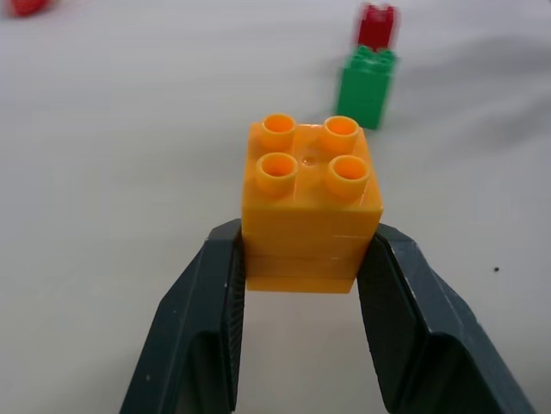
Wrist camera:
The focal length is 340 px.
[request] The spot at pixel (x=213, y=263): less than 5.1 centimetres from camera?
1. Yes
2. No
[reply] 2
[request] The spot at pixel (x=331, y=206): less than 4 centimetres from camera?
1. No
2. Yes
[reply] 1
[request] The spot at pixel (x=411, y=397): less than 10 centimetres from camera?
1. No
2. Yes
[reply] 2
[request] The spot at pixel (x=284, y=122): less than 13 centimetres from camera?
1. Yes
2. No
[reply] 1
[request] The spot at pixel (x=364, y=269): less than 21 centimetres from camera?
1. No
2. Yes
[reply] 2
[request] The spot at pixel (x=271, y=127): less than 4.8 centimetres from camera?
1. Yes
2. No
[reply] 2
